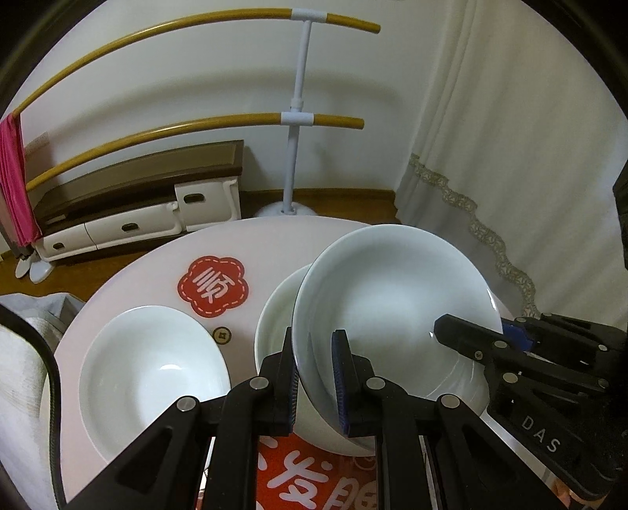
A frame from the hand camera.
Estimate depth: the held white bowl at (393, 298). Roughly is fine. 155 mm
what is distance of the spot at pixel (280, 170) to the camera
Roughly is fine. 1324 mm
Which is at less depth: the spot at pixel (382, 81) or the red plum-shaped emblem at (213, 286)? the red plum-shaped emblem at (213, 286)
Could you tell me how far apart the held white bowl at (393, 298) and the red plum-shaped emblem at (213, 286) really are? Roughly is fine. 169 mm
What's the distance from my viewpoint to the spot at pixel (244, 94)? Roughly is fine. 919 mm
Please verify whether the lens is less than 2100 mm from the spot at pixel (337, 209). yep
